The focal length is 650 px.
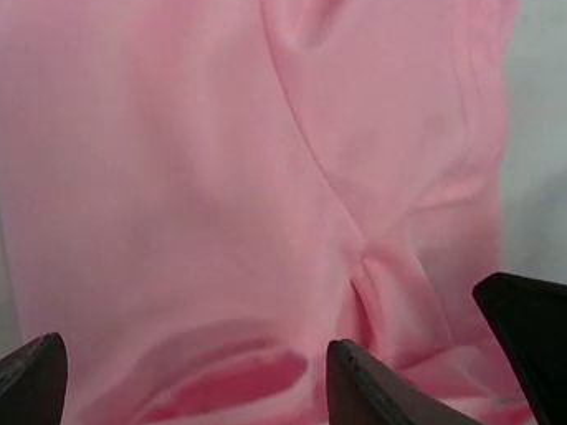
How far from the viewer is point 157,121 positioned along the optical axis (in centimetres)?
20.4

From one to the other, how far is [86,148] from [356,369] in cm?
11.0

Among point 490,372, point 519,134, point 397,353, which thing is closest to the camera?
point 397,353

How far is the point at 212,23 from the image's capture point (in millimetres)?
212

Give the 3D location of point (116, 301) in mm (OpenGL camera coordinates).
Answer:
(-52, -28, -197)

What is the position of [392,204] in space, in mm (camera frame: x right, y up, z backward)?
(43, 3, -267)

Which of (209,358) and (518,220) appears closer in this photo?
(209,358)

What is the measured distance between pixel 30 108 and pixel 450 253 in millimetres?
195

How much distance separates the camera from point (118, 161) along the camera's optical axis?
196mm

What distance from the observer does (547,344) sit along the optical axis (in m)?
0.222

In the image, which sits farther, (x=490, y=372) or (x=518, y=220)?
(x=518, y=220)

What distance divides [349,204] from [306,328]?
1.99 inches

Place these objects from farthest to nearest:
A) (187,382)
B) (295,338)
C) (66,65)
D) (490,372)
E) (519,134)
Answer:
(519,134) > (490,372) > (295,338) > (187,382) > (66,65)

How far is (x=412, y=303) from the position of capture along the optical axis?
27.6 centimetres

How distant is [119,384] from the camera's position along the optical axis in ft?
0.644

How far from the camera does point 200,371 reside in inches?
8.49

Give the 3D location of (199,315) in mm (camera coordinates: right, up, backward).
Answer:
(-28, -35, -216)

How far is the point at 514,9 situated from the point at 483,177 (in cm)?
8.0

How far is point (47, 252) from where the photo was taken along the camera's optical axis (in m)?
0.181

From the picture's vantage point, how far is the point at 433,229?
293mm

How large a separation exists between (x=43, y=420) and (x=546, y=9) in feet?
1.033

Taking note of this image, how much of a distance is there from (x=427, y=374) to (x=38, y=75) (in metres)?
0.195
